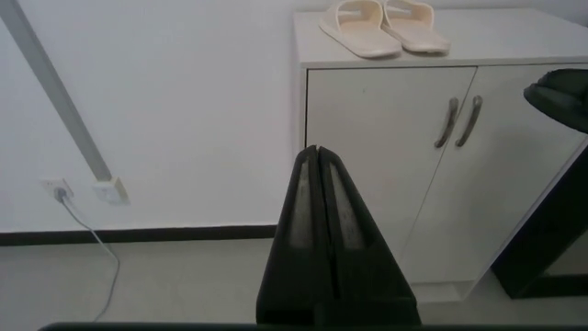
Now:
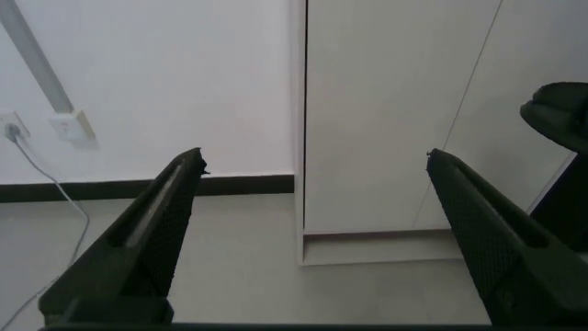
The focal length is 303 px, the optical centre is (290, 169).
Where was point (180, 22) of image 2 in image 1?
[204, 119]
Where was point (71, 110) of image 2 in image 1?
[109, 179]
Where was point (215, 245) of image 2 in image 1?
[227, 286]
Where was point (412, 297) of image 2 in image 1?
out of view
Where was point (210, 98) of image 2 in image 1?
[225, 170]
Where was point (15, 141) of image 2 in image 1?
[62, 201]
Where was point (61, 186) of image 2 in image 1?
[95, 232]
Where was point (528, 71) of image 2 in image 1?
[467, 191]
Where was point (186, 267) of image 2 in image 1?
[204, 306]
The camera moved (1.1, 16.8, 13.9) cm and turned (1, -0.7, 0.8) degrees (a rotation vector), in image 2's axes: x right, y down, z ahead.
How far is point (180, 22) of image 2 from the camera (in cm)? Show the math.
Same point in image 1: (204, 119)
Lens distortion: small
With the camera's turn undone = (204, 119) rotated by (-1, 0.7, -0.8) degrees = (208, 126)
Parallax in y = 126 - 22 = 104 px
Pixels from centre = 126 - 169 = -43 px
Depth = (focal length · move down - pixels from centre · move ahead) / parallax = (303 · 16.8 - (-43) · 13.9) / 104 = (5090.4 - (-597.7)) / 104 = 5688.1 / 104 = 54.7 cm
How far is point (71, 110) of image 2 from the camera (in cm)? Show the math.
Same point in image 1: (109, 179)
Lens distortion: small
With the camera's turn undone = (109, 179) rotated by (-1, 0.7, -0.8) degrees = (114, 187)
Parallax in y = 187 - 110 = 77 px
Pixels from centre = 187 - 169 = 18 px
Depth = (focal length · move down - pixels from centre · move ahead) / parallax = (303 · 16.8 - 18 · 13.9) / 77 = (5090.4 - 250.2) / 77 = 4840.2 / 77 = 62.9 cm
